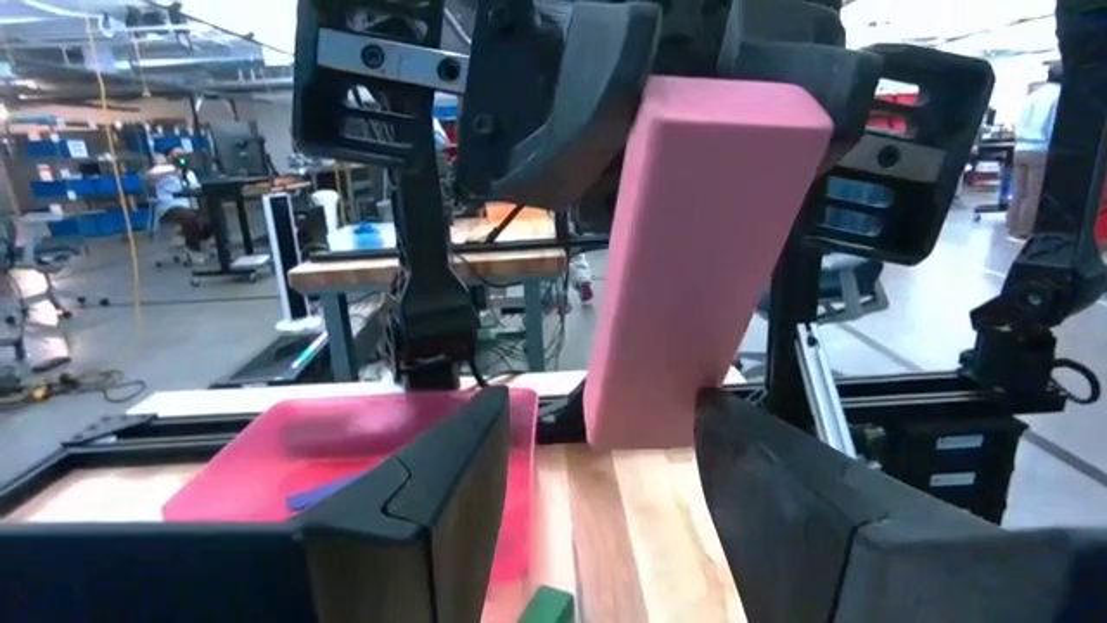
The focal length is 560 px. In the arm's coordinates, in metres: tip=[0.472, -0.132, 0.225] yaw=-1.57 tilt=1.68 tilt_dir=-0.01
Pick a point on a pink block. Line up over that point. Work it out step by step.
Pink block: at (729, 144)
Where the gripper would land: (609, 414)
Error right in the picture ~ 0.016 m
Error up in the picture ~ -0.023 m (measured parallel to the ground, though from here the point appears above the landing spot)
Picture right, in the arm's axes = (cos(yaw), sin(yaw)) = (cos(-1.57), sin(-1.57)) = (0.001, -1.000)
Picture up, in the arm's axes = (-sin(yaw), cos(yaw)) = (1.000, 0.001)
Move = error right * picture right + error up * picture up = 0.016 * (0.001, -1.000) + (-0.023) * (1.000, 0.001) = (-0.023, -0.016) m
Goal = tip + move = (0.472, -0.132) + (-0.023, -0.016) = (0.449, -0.148) m
Distance to move = sqrt((-0.023)**2 + (-0.016)**2) = 0.028 m
Lined up already (within 0.02 m)? 0.028 >= 0.02, so no
